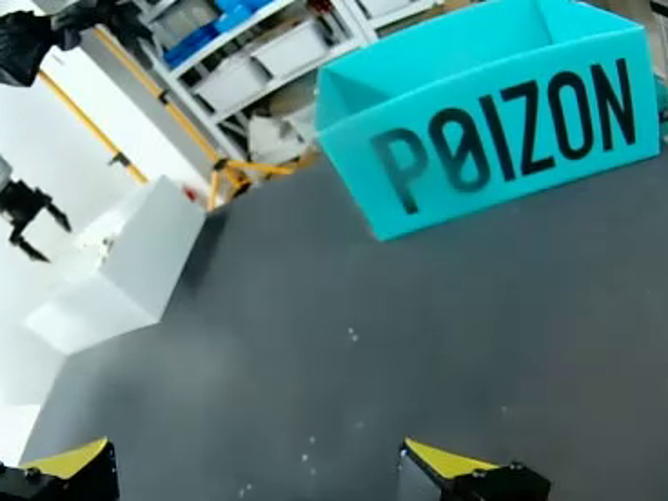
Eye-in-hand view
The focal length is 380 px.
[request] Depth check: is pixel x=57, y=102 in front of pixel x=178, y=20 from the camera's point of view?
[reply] Yes.
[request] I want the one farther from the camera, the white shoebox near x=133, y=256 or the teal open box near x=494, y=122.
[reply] The white shoebox.
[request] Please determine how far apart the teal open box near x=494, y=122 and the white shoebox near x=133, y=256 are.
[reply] 22.3 in.
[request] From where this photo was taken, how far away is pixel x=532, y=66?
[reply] 11.9 in.
